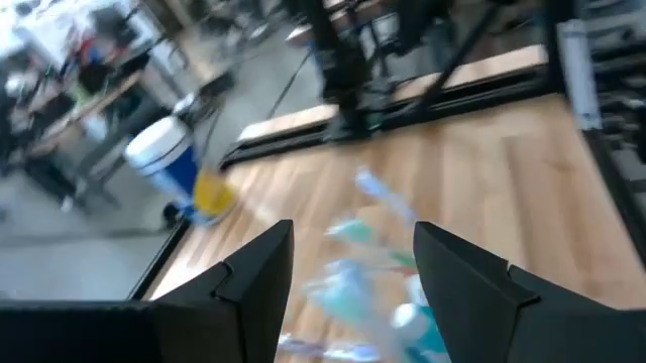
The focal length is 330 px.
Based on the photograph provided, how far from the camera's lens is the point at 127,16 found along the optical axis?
142.17 inches

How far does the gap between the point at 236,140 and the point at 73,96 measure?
3.585 meters

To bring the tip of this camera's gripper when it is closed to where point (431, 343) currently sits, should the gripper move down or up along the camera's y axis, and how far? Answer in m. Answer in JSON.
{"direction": "down", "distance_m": 0.116}

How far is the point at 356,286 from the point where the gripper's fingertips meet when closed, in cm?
15.1

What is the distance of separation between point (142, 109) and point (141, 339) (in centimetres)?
424.8

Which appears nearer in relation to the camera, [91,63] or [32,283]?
[32,283]

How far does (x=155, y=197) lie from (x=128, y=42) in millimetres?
1959

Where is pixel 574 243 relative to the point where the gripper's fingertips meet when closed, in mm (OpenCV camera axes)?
(261, 46, 241)

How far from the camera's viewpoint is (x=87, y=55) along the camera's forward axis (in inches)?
136.34

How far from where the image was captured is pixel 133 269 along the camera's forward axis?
7.380ft

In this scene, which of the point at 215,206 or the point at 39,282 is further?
the point at 39,282

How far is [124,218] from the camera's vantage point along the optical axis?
2.958 metres

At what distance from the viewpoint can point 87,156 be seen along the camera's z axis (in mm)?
3224

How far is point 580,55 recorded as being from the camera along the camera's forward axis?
448 millimetres

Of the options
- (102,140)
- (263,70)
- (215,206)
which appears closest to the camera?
(215,206)

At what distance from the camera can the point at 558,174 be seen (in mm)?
419

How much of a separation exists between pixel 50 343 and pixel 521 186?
0.493 m

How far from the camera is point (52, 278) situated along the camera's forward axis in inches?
105.09

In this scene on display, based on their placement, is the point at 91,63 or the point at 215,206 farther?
the point at 91,63

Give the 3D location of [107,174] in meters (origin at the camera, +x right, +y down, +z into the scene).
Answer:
(-2.311, -0.095, 3.439)

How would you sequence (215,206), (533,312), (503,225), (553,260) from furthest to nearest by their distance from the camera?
(215,206)
(503,225)
(553,260)
(533,312)

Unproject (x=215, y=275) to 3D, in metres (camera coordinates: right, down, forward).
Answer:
(-0.023, 0.019, 0.068)

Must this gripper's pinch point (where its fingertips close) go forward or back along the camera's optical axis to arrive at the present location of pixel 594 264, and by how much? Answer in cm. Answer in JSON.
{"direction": "forward", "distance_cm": 21.8}

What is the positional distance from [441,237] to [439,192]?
1.378 ft

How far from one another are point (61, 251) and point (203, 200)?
3.282 metres

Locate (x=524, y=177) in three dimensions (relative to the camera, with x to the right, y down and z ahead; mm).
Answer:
(270, -8, 439)

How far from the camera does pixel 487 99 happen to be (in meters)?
0.569
